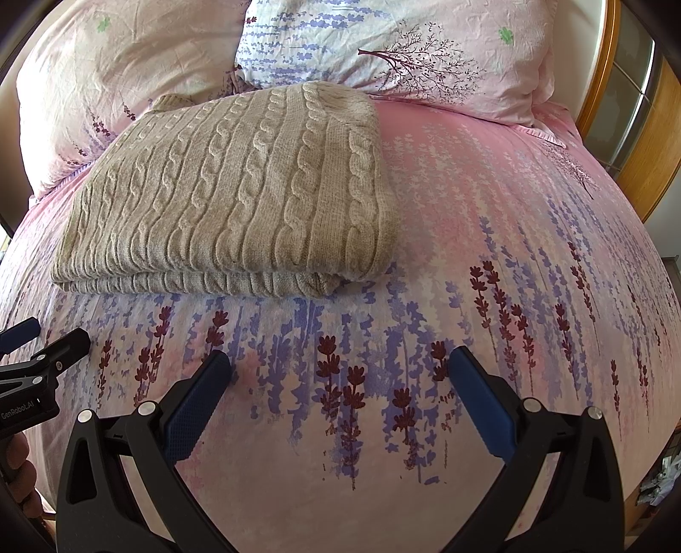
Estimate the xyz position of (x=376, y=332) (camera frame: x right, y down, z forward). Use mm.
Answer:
(16, 26, 118)

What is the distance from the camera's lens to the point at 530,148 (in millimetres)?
231

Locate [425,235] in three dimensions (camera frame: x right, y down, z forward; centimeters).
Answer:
(5.1, -2.4, 15.0)

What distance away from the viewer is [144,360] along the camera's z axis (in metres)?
0.107

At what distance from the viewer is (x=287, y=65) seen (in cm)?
21.7

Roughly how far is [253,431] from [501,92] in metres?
0.381

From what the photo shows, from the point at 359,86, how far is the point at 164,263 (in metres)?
0.278

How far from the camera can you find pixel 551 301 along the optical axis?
0.407ft

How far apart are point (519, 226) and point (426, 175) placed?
0.081 m

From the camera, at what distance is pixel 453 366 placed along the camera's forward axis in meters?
0.102

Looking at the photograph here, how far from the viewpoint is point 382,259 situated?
105 millimetres

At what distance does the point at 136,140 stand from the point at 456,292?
0.855 feet

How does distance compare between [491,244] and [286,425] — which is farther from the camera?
[491,244]

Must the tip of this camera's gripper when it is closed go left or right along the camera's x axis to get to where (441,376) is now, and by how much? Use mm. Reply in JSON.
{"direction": "right", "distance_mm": 44}

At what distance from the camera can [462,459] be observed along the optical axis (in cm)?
8.3

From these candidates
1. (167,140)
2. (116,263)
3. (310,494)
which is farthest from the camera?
(167,140)

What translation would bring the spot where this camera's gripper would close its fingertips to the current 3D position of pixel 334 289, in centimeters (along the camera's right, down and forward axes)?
(-0.4, -3.0, 0.2)

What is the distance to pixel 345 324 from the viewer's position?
0.121 metres

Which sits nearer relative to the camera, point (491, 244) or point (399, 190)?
point (491, 244)

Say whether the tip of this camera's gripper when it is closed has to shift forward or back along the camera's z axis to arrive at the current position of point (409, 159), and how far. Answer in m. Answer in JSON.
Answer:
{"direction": "forward", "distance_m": 0.066}

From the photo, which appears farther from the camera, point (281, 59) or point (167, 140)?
point (281, 59)

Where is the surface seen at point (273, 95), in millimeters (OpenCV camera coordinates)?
(-54, -147, 171)

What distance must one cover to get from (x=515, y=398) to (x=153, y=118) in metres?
0.311

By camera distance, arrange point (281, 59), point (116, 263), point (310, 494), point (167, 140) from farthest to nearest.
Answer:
point (281, 59) → point (167, 140) → point (116, 263) → point (310, 494)

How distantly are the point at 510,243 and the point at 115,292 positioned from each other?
10.31 inches

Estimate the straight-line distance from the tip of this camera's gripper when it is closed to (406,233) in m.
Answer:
0.076

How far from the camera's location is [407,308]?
125mm
